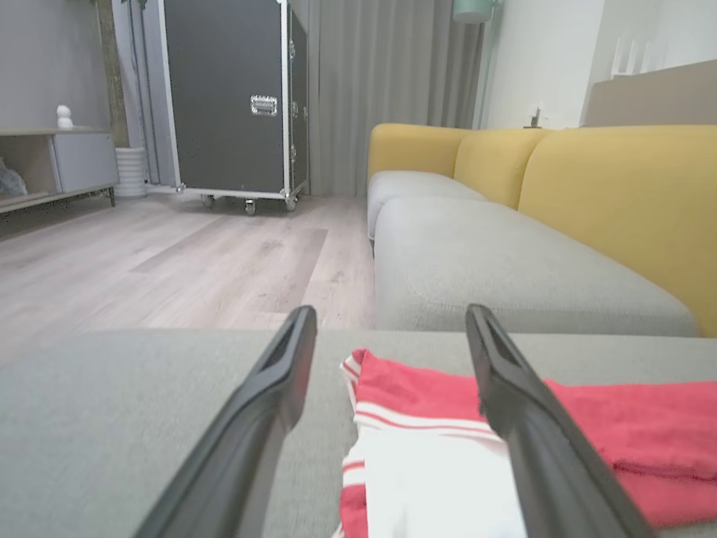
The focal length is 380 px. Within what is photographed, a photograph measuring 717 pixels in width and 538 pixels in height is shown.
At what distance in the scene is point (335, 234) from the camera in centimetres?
233.4

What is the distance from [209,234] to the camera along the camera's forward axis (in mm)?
2175

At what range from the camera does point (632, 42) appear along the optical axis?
60.92 inches

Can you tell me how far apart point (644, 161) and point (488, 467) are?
994 millimetres

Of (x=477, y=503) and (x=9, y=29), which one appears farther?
(x=9, y=29)

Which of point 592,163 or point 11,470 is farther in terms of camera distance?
point 592,163

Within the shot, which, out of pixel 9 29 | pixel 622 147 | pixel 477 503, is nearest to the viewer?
pixel 477 503

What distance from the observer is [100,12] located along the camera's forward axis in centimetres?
262.2

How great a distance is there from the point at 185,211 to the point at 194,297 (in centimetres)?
147.4

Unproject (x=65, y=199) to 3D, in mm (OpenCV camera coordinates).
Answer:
(-2025, -479, 2766)

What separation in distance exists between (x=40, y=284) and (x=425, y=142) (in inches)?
89.00

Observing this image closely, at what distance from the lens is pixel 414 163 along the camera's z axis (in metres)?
2.740

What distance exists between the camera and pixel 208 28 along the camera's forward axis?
2272 millimetres

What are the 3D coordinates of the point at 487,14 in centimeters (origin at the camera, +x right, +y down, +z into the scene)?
(94.5, -186.6, 277.3)

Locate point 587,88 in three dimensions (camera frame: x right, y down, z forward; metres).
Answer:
(1.032, -0.820, 1.664)

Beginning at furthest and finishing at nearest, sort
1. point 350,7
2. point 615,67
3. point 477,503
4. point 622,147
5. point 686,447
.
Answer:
point 350,7 → point 615,67 → point 622,147 → point 686,447 → point 477,503

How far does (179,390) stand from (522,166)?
1.638 meters

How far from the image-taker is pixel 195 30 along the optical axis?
2.278m

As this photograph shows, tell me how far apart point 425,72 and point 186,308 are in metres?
2.996

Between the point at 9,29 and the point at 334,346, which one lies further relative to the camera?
the point at 9,29

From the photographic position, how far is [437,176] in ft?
8.164

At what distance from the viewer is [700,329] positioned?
67.2 cm

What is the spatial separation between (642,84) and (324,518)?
1.750 meters
